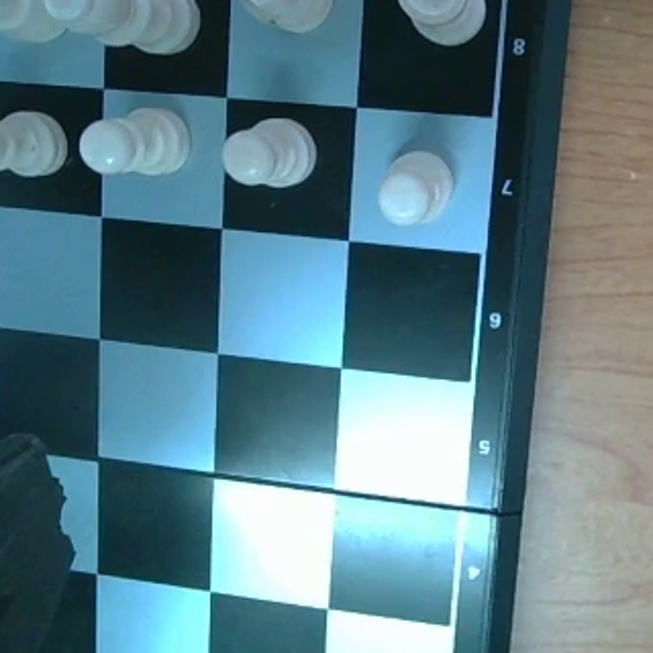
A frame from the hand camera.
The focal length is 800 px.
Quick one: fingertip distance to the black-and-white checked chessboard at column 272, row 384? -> 112 mm
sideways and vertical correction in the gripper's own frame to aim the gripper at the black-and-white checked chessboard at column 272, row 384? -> 44 mm to the left, then 52 mm down
